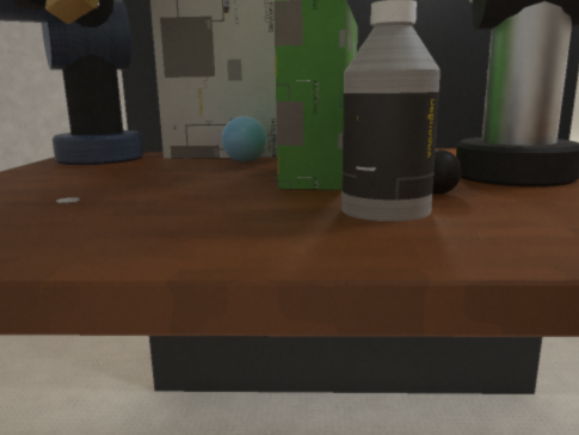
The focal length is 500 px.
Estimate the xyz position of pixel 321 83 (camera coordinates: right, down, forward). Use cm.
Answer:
(2.8, -11.5, 43.6)

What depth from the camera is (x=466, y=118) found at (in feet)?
3.38

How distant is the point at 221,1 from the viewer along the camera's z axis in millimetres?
635

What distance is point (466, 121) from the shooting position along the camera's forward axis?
103.2 centimetres

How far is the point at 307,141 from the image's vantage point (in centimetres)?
45.1

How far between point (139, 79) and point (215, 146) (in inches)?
17.80

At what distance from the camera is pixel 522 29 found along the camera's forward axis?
1.470ft

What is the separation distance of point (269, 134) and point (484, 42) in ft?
1.86

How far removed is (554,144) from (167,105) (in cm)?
46.0

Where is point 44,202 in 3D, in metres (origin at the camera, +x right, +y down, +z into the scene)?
(-0.208, -0.013, 0.427)

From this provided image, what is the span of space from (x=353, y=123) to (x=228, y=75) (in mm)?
354

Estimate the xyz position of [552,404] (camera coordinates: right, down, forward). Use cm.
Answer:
(60.2, 42.9, 114.3)

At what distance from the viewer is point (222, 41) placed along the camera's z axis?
0.65 m

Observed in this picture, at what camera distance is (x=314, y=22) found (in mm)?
425

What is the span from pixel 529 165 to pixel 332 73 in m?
0.19

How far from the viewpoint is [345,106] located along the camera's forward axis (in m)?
0.35

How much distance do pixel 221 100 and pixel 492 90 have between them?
13.30 inches

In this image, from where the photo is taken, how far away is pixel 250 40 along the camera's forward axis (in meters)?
0.64
